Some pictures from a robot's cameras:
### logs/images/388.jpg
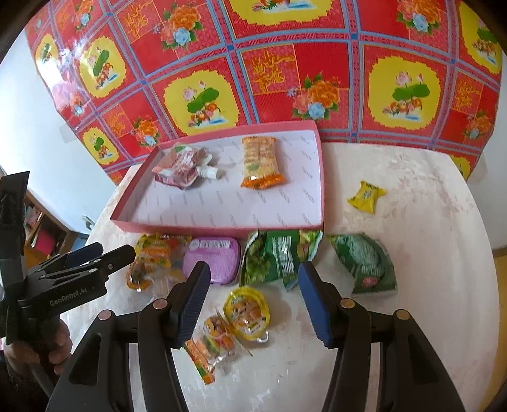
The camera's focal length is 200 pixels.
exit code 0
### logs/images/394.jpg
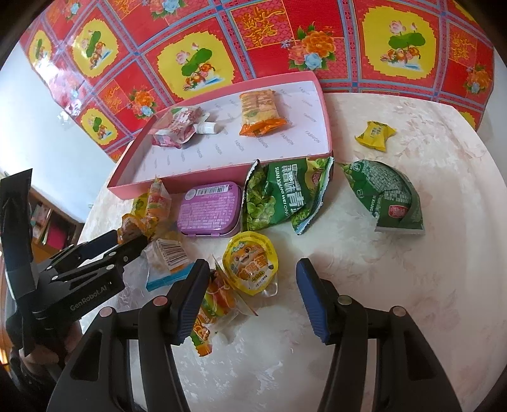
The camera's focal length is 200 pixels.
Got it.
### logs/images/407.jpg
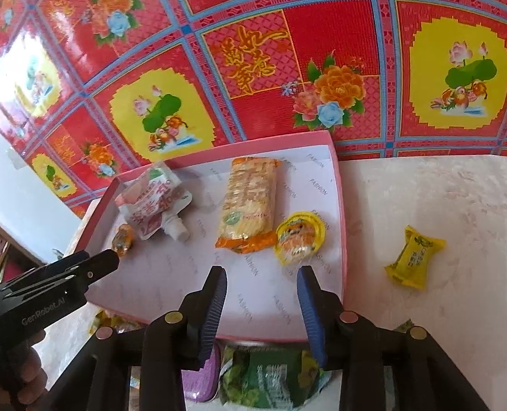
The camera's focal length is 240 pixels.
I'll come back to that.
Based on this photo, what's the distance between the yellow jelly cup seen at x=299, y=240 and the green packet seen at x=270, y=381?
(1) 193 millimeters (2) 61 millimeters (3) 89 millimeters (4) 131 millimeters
3
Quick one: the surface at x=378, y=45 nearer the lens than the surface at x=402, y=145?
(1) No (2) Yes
2
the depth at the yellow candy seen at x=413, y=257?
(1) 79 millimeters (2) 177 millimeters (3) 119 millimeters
3
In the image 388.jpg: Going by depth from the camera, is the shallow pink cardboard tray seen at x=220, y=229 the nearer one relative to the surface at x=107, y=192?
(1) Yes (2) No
1
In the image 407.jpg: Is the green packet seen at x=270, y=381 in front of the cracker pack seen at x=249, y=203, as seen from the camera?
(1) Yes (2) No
1
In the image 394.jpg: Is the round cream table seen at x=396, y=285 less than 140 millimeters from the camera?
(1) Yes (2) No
1
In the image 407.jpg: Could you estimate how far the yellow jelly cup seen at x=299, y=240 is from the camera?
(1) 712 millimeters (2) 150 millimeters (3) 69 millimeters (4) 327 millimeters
2
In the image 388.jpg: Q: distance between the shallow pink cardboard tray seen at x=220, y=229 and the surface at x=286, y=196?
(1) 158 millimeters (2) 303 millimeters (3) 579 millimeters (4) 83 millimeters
4
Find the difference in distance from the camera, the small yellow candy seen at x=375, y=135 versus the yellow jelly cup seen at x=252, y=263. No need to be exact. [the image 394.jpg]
23 millimeters
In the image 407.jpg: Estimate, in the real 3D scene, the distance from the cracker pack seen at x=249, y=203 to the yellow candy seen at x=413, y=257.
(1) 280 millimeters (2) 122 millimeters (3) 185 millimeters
2
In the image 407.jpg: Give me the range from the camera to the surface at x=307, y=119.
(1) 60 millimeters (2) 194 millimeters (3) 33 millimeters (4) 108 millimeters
2
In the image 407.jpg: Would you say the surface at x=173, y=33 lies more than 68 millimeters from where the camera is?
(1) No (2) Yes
2
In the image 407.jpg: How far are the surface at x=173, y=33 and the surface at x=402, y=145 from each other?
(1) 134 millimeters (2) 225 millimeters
2
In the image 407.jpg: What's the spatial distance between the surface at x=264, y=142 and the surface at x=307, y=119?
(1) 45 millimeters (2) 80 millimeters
1
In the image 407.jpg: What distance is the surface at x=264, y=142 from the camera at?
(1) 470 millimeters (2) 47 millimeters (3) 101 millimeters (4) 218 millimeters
4
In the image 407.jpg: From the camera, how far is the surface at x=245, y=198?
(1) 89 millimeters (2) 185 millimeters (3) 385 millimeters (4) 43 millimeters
2
